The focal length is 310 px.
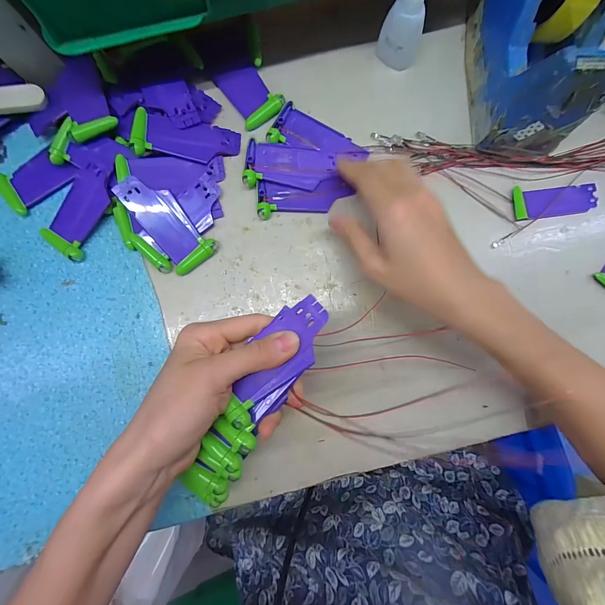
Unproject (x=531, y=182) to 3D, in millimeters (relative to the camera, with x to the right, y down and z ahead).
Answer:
(212, -111, 290)

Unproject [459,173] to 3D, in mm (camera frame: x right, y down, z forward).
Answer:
(147, -121, 292)

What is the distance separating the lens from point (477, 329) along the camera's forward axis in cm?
20.9

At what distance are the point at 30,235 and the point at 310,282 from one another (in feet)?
0.847

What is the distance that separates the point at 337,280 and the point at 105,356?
219 millimetres

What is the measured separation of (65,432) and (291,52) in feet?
1.321

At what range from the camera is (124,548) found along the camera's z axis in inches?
7.38

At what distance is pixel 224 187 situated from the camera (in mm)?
291

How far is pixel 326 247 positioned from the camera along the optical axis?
0.289 meters

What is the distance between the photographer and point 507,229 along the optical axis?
0.286m

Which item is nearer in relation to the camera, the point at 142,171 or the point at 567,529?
the point at 567,529

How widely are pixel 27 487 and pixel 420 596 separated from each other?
319 mm

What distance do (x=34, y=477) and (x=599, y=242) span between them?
0.546m

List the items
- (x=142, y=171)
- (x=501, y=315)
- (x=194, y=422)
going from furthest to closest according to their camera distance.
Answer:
(x=142, y=171) > (x=501, y=315) > (x=194, y=422)

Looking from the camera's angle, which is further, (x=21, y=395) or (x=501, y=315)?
(x=21, y=395)

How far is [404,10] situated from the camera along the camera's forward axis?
0.833 ft

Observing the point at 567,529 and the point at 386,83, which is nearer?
the point at 567,529

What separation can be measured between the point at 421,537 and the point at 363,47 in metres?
0.457

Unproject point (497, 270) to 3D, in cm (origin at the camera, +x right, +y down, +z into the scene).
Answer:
(18.0, -3.0, 28.8)

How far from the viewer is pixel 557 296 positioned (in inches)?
11.36

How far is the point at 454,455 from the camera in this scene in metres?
0.367

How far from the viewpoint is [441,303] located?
0.213 meters

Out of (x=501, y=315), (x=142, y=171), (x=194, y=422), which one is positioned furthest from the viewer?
(x=142, y=171)
